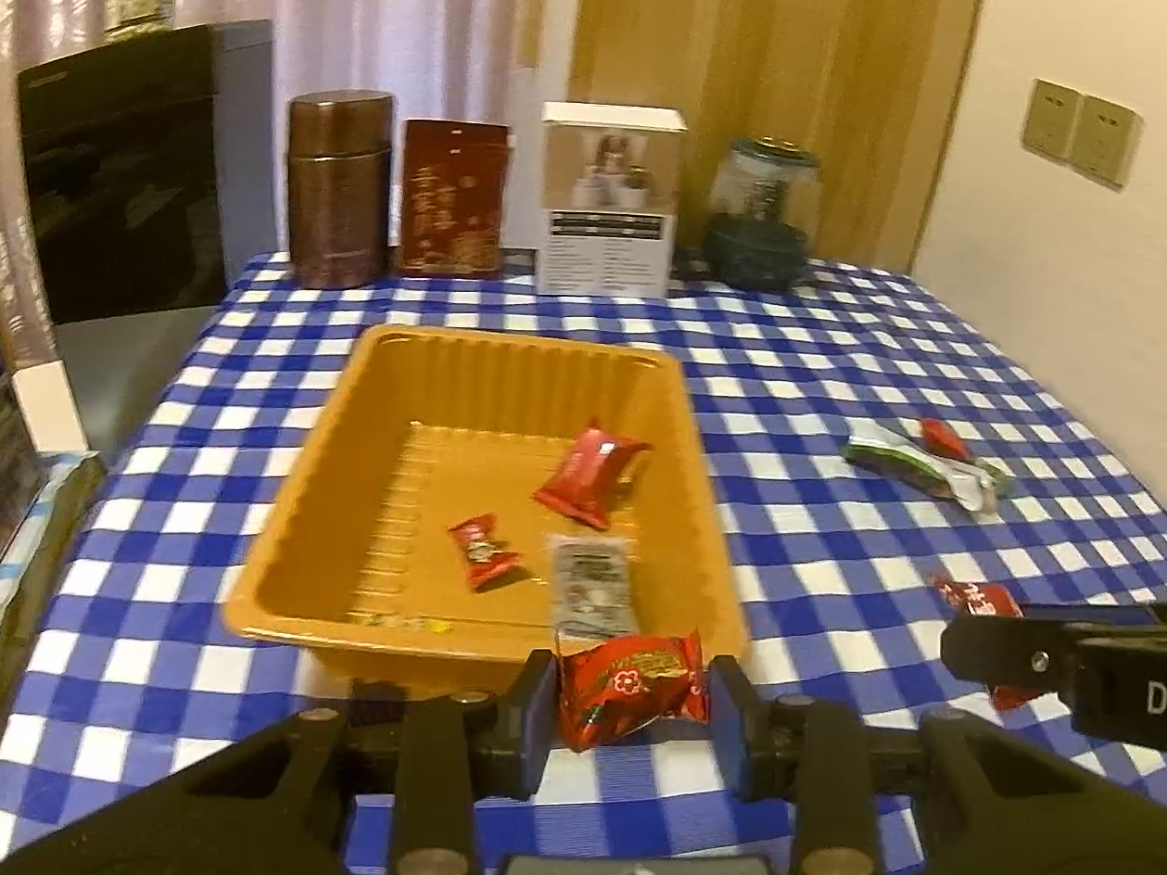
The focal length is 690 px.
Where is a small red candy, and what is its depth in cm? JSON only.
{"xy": [481, 551], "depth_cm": 36.1}
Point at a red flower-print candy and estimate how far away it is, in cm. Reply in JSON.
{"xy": [632, 686], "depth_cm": 14.8}
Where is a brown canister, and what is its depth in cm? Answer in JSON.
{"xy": [340, 188], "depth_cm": 57.6}
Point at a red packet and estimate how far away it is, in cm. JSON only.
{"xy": [590, 473], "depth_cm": 41.2}
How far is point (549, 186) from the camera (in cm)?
60.7
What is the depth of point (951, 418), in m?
0.59
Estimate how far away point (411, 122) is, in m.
0.56
